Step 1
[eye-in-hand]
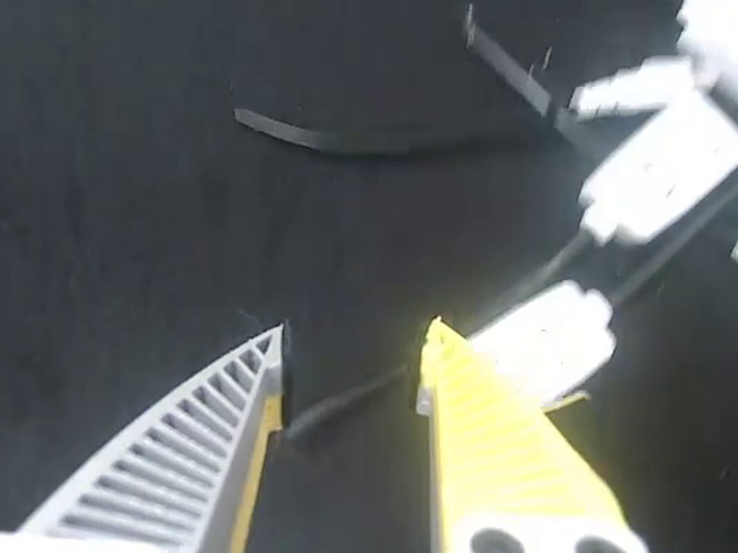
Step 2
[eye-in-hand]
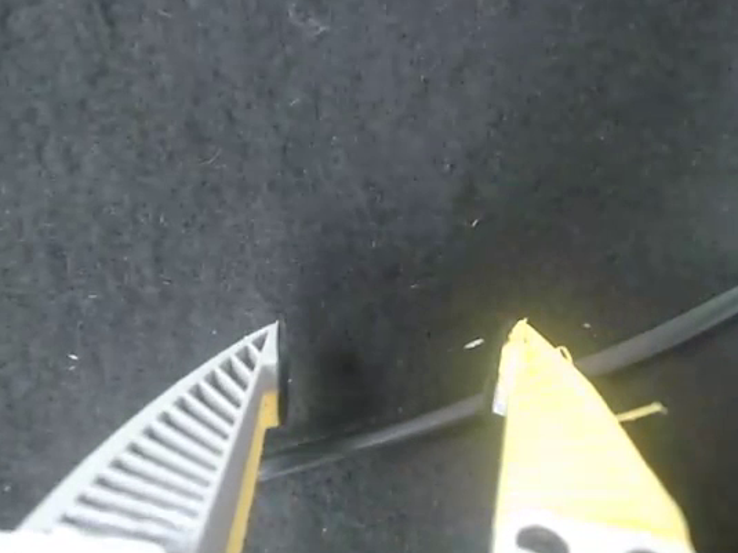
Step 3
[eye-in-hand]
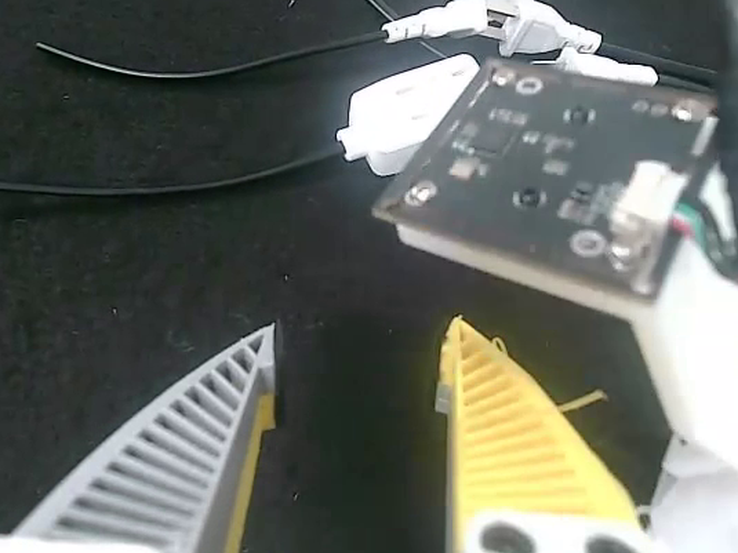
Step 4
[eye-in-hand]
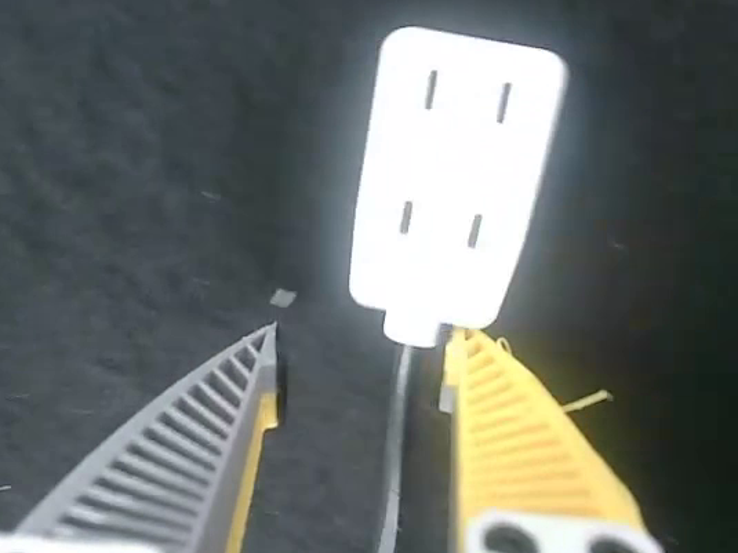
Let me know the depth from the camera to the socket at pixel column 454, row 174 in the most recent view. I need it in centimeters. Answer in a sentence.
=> Seen from the camera, the socket at pixel column 454, row 174 in the most recent view lies at a depth of 11.1cm.
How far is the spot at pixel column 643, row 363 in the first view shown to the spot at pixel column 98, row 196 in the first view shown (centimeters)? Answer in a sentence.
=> The direct distance between the spot at pixel column 643, row 363 in the first view shown and the spot at pixel column 98, row 196 in the first view shown works out to 20.0cm.
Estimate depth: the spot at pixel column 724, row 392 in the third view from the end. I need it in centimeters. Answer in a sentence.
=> The camera's distance to the spot at pixel column 724, row 392 in the third view from the end comes out to 13.2cm.
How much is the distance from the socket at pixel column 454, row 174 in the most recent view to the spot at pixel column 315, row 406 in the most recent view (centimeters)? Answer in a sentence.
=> The direct distance between the socket at pixel column 454, row 174 in the most recent view and the spot at pixel column 315, row 406 in the most recent view works out to 6.1cm.
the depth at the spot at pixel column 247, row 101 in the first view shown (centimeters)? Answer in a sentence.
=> Measured from the camera, the spot at pixel column 247, row 101 in the first view shown is 23.1cm away.
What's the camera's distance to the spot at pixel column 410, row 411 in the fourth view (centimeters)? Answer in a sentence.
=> Seen from the camera, the spot at pixel column 410, row 411 in the fourth view lies at a depth of 13.7cm.
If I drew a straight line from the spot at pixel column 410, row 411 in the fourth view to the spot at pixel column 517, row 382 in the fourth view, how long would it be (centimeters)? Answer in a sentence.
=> The Euclidean distance from the spot at pixel column 410, row 411 in the fourth view to the spot at pixel column 517, row 382 in the fourth view measures 3.8cm.
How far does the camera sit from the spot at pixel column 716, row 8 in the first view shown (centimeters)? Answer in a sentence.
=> The distance from the camera to the spot at pixel column 716, row 8 in the first view shown is 23.7cm.
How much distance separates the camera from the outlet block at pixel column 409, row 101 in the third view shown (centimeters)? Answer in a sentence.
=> As far as I can tell, the outlet block at pixel column 409, row 101 in the third view shown is 20.8cm from the camera.
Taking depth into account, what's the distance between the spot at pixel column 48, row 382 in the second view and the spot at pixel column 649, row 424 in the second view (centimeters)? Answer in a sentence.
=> The spot at pixel column 48, row 382 in the second view and the spot at pixel column 649, row 424 in the second view sit about 12.5cm from each other.
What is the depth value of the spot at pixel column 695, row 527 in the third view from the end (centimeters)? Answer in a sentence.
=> The estimated depth of the spot at pixel column 695, row 527 in the third view from the end from the camera is 13.3cm.
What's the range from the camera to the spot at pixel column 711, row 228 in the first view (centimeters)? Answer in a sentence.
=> The camera sees the spot at pixel column 711, row 228 in the first view at a depth of 23.5cm.
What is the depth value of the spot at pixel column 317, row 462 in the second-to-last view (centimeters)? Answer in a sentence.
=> The distance between the lens and the spot at pixel column 317, row 462 in the second-to-last view is 17.4cm.
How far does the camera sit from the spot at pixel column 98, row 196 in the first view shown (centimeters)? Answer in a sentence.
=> As far as I can tell, the spot at pixel column 98, row 196 in the first view shown is 21.9cm from the camera.
